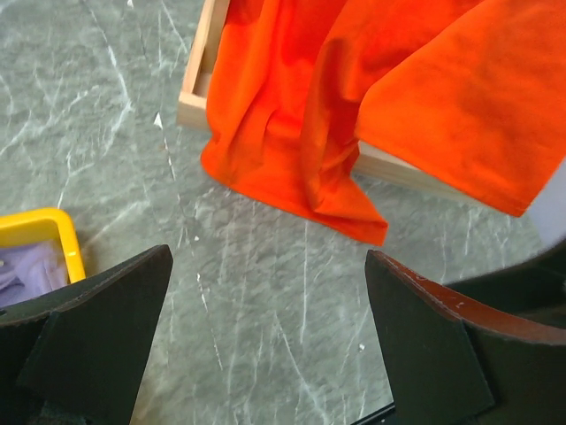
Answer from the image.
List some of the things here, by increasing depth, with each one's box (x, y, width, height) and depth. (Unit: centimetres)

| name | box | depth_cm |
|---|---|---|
| orange cloth | [202, 0, 364, 244] | 20.6 |
| yellow plastic bin | [0, 208, 86, 75] | 31.0 |
| wooden tray | [177, 0, 299, 202] | 48.8 |

